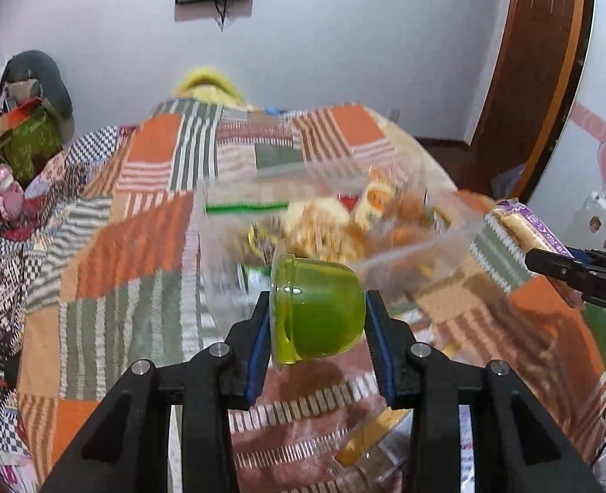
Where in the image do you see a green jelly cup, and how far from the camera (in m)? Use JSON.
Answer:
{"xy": [316, 307], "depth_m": 0.099}

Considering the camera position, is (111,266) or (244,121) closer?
(111,266)

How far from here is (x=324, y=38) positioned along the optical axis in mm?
1204

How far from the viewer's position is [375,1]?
1.05 meters

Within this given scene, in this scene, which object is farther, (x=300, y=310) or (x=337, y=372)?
(x=337, y=372)

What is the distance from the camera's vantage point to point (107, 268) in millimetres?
270

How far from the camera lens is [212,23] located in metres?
0.99

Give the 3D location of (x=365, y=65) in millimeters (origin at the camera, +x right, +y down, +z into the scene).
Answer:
(372, -1115, 1381)

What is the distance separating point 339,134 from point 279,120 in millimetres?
185

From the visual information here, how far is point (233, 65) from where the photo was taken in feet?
3.95

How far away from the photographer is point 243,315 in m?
0.16

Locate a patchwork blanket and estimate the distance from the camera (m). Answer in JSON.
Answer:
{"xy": [144, 253], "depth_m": 0.277}

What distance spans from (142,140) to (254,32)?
1040 millimetres

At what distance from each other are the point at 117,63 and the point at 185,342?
156.7 centimetres

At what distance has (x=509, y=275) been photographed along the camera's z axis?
26.7 centimetres

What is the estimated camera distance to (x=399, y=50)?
132.7 centimetres

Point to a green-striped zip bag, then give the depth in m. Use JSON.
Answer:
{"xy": [245, 207], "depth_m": 0.238}

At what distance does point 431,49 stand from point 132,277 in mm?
2046

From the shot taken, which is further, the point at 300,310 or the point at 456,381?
the point at 300,310

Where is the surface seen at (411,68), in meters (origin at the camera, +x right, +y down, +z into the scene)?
(0.721, -1.196, 1.441)
